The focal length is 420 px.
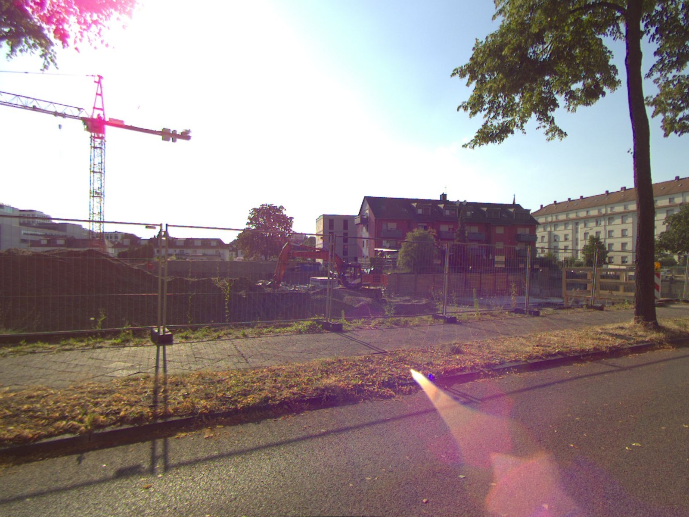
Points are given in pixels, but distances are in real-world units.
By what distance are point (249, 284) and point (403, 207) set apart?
195 ft

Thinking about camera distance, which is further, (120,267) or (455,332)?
(120,267)

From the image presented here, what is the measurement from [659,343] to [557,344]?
109 inches

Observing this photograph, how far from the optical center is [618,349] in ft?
26.1

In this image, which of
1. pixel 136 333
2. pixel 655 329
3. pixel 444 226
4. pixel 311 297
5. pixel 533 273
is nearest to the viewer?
pixel 136 333

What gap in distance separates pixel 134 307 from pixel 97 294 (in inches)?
48.4

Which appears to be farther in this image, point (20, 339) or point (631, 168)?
point (631, 168)

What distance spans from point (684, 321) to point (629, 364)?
5.64 meters

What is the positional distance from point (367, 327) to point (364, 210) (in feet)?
227

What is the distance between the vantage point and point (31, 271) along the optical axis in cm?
1385

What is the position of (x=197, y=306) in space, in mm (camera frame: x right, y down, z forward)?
(-5867, 1849, 16885)

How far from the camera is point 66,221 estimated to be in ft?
22.0

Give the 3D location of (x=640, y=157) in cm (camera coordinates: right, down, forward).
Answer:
(678, -222, 984)

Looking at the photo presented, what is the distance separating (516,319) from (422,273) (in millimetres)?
46040

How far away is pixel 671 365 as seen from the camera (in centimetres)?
666

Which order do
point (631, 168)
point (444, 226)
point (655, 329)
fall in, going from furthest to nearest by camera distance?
point (444, 226) → point (631, 168) → point (655, 329)

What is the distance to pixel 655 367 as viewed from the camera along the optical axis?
6501mm

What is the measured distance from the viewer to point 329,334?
26.8 feet

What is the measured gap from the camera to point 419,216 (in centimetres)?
7572

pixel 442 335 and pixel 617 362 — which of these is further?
pixel 442 335

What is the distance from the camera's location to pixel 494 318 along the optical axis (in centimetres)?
1094

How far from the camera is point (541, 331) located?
891 centimetres

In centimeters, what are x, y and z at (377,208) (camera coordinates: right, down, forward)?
(578, -854, 7551)
